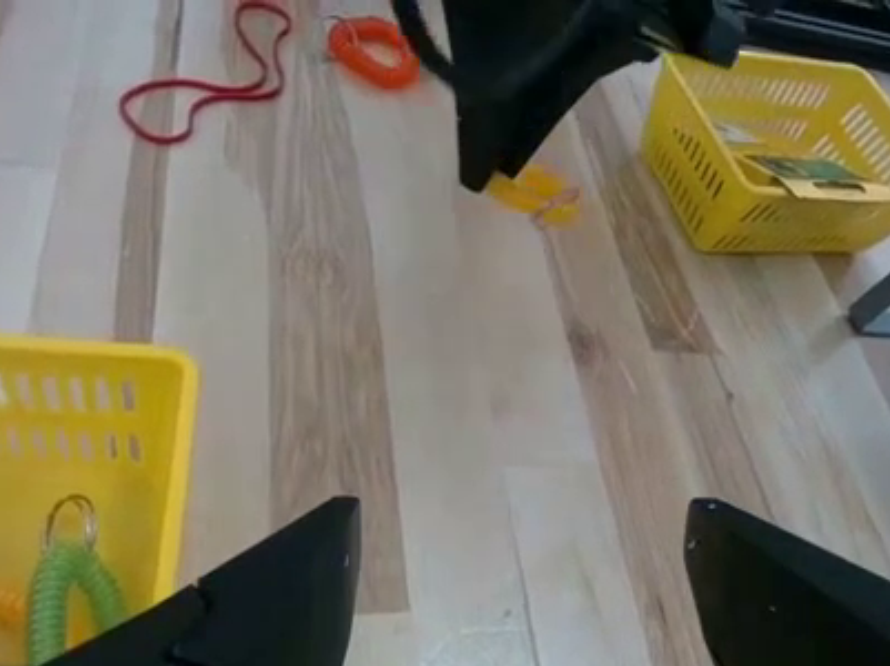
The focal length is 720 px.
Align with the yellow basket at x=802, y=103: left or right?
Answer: Right
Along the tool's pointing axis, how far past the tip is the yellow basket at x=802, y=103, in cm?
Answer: 38.3 cm
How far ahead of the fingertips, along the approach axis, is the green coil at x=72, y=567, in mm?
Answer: 80 mm
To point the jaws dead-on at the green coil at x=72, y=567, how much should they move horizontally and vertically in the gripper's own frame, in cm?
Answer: 12.1 cm left and 6.1 cm down
